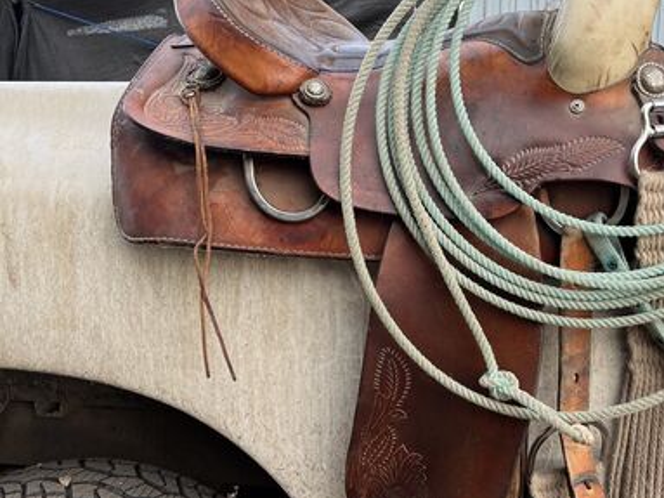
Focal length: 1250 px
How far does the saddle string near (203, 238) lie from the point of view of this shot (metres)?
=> 1.495
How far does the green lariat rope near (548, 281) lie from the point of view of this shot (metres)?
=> 1.445
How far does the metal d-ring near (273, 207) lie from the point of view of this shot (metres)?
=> 1.491
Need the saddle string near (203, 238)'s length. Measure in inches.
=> 14.0
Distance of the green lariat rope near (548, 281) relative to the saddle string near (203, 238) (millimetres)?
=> 415
